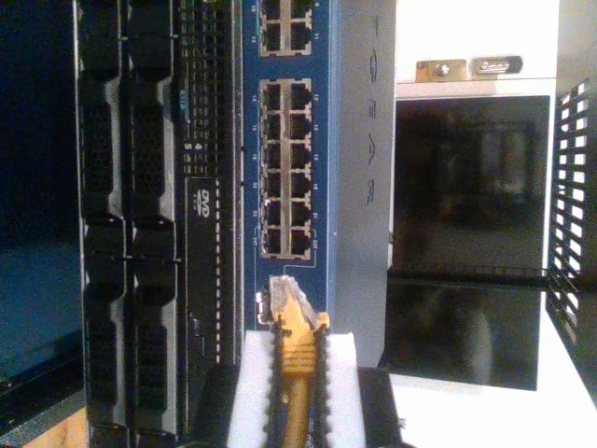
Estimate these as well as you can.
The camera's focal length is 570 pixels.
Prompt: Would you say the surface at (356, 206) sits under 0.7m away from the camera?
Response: Yes.

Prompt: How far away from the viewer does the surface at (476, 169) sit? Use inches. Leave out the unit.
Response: 104.0

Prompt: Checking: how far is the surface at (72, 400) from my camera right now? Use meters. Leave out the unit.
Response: 0.442

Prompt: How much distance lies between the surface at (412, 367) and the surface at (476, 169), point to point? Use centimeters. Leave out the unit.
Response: 108.0

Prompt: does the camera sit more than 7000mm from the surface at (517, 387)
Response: No.

